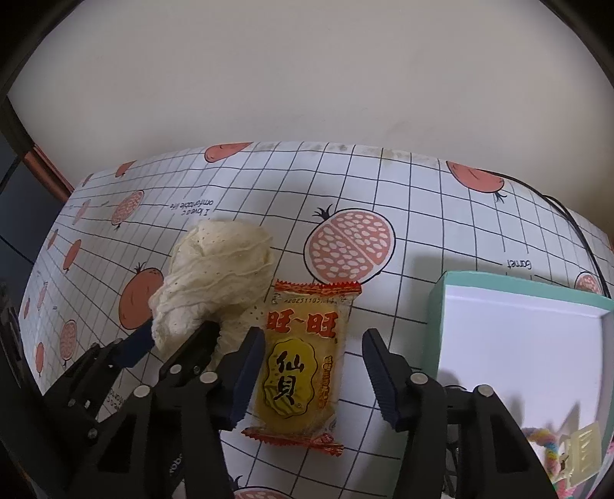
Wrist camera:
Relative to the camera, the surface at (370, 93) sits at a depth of 196 mm.
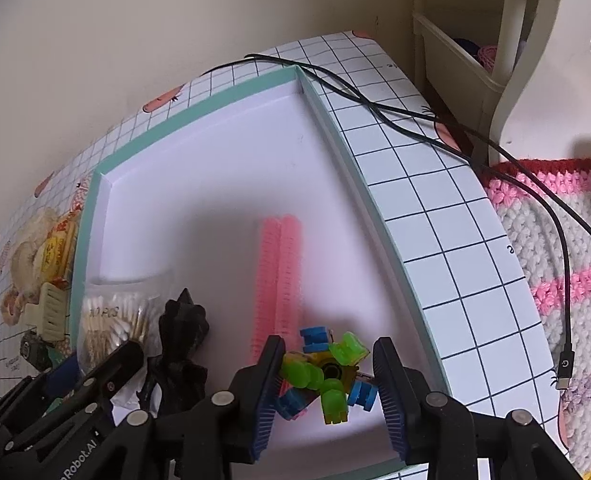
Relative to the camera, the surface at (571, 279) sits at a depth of 124 mm.
